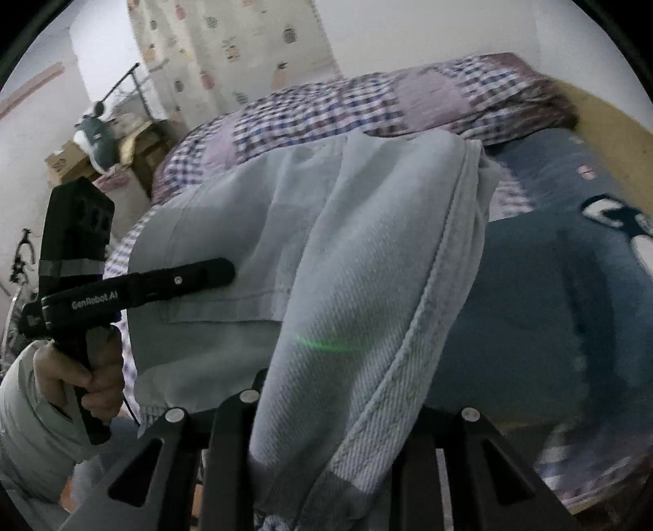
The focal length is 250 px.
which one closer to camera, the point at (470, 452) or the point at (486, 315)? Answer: point at (470, 452)
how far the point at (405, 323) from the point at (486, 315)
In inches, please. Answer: 13.8
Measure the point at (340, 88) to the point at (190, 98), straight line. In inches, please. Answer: 42.5
